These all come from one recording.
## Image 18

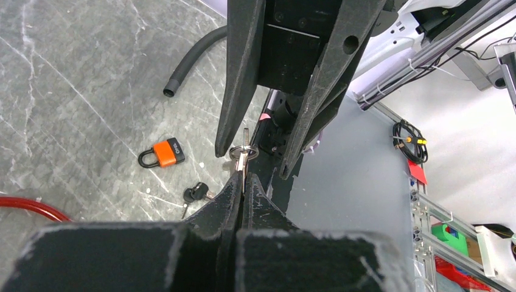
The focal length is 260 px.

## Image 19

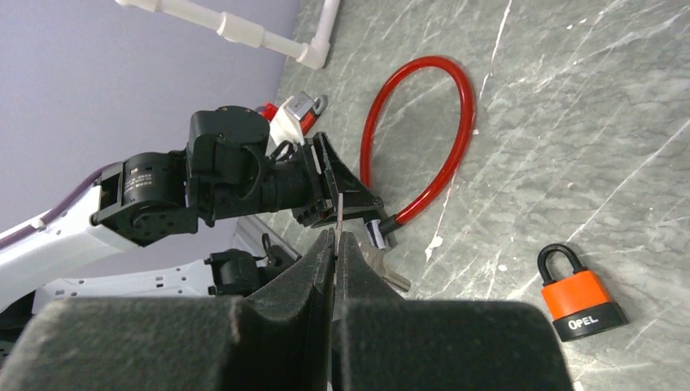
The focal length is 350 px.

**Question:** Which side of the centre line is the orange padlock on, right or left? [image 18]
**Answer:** left

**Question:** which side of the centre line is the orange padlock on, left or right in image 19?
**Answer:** right

